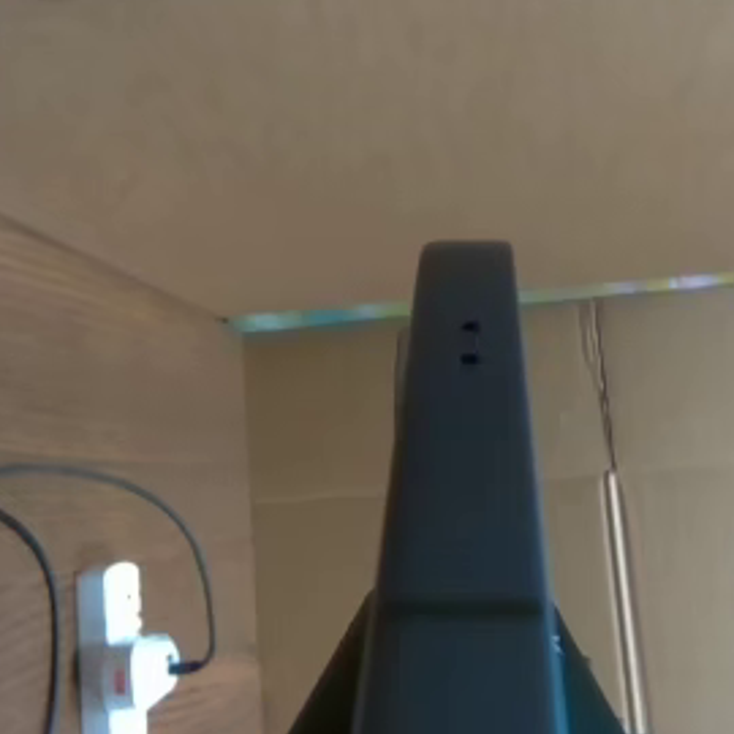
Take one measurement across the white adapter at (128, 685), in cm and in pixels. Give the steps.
Real span ≈ 6.7 cm
Edge pixels: (82, 688), (175, 684)
Apparent span = sqrt((175 - 82)^2 + (688 - 684)^2) = 93 px
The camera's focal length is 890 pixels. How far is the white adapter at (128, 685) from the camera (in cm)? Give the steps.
Distance from the camera = focal length * real span / apparent span = 890 * 6.7 / 93 = 64.1 cm
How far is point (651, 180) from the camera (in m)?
0.710
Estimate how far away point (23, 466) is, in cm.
62.4
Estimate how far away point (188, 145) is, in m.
0.552
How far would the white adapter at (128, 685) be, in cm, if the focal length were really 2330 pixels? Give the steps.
Distance from the camera = focal length * real span / apparent span = 2330 * 6.7 / 93 = 167.9 cm
